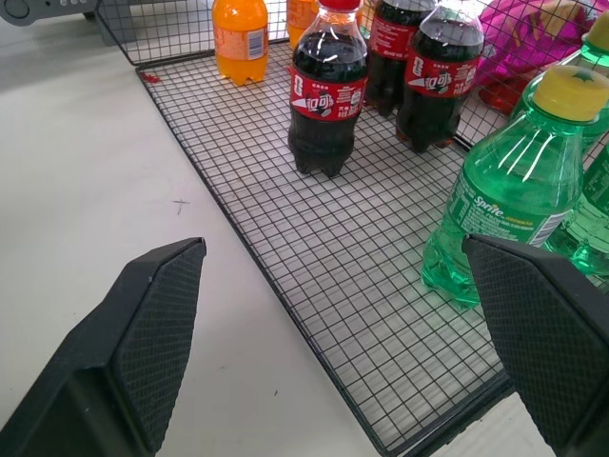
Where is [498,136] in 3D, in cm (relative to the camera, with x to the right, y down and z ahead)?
(10.8, -4.9, 20.3)

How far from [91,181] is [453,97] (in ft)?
1.089

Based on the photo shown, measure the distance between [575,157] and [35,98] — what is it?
1.619 ft

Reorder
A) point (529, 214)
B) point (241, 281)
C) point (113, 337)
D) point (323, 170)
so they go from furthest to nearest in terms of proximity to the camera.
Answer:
point (323, 170) > point (241, 281) > point (529, 214) > point (113, 337)

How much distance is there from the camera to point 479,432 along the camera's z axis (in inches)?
8.59

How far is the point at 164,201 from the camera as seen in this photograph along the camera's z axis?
0.321 m

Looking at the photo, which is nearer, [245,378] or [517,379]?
[517,379]

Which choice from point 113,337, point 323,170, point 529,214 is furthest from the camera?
point 323,170

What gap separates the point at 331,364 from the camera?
0.240m

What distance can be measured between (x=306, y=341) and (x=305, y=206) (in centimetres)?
12.5

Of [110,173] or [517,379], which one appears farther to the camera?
[110,173]

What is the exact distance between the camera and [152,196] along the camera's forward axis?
32.3 cm

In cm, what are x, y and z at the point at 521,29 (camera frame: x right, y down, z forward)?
(24.7, -21.9, 41.4)

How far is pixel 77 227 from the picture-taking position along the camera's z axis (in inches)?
11.63

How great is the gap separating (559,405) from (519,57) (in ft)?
1.513

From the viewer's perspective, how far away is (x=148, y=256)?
0.272ft

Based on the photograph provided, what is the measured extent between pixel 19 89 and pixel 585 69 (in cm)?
51.3

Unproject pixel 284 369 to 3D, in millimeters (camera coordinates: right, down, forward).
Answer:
(-10, 90, 235)

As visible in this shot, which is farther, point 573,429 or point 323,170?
point 323,170

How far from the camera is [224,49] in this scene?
0.416 m

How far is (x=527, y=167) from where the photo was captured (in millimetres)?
191

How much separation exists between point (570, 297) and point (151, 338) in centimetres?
7.6

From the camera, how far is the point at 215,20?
0.401 meters
